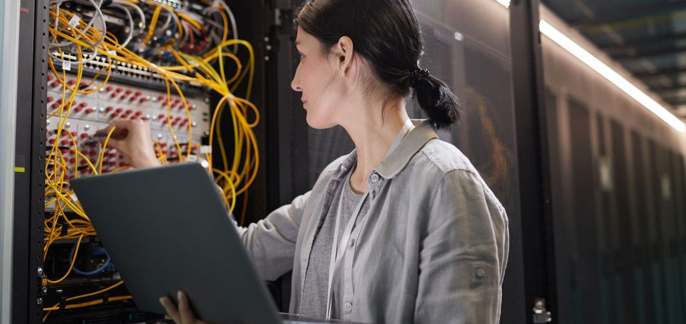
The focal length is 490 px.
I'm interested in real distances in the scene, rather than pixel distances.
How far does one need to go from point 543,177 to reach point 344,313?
30.7 inches

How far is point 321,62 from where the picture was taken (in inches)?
47.4

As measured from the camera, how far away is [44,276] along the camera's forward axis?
1118 mm

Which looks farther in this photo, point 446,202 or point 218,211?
point 446,202

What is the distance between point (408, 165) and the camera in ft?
3.43

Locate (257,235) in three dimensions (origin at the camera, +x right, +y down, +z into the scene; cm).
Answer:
(-25, 22, 143)

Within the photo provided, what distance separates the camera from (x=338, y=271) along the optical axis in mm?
1107

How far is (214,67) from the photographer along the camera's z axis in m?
1.80

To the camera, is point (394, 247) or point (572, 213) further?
point (572, 213)

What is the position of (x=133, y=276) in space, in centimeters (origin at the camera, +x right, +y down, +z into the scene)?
(-43, 24, 101)

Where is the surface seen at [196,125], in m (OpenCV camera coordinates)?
(-0.50, -0.12, 1.67)

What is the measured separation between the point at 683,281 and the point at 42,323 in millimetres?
12941

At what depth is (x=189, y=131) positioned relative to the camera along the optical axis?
1.56m

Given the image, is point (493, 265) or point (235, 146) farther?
point (235, 146)

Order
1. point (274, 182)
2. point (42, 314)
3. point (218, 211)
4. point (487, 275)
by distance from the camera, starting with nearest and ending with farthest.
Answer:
point (218, 211)
point (487, 275)
point (42, 314)
point (274, 182)

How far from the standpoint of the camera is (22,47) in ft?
3.45

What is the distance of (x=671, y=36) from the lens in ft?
18.6

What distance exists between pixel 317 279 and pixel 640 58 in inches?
300

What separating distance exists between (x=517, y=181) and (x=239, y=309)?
3.27ft

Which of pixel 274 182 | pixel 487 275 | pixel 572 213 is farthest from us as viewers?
pixel 572 213

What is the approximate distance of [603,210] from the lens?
7.96 meters

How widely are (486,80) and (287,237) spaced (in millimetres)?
760

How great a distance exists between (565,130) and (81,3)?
7143mm
